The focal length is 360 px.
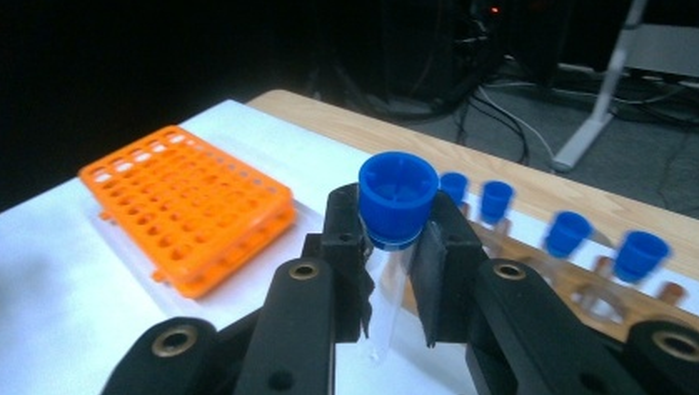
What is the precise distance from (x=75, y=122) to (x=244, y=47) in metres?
0.652

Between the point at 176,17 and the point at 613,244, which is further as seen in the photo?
the point at 176,17

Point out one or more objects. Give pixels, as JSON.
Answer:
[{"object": "clear blue-capped tube", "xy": [397, 200]}]

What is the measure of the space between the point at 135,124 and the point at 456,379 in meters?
1.117

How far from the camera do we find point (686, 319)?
16.4cm

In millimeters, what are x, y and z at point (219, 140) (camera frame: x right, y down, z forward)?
(-186, -81, 517)

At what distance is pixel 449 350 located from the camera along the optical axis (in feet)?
0.827

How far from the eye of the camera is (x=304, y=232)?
0.358 m

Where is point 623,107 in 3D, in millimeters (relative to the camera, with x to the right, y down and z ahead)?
(1174, -387, 1542)

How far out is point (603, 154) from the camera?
1.337 m

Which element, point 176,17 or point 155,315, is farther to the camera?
point 176,17

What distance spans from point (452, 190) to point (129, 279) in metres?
0.311

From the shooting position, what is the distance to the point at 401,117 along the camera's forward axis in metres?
1.648

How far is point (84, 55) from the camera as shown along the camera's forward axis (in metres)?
0.893

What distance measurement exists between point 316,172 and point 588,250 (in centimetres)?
28.2

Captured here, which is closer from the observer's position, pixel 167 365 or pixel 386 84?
pixel 167 365

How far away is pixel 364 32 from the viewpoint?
1474 millimetres

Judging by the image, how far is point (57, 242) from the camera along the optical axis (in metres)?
0.393
